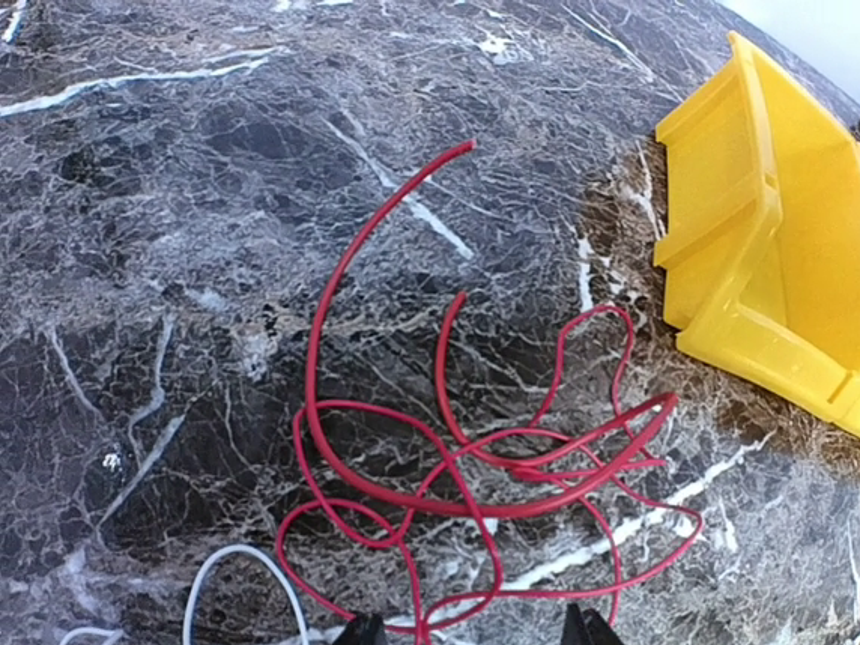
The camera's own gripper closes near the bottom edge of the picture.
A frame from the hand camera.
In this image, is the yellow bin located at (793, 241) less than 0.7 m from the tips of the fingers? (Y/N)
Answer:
Y
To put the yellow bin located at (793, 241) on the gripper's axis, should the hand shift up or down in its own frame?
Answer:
up
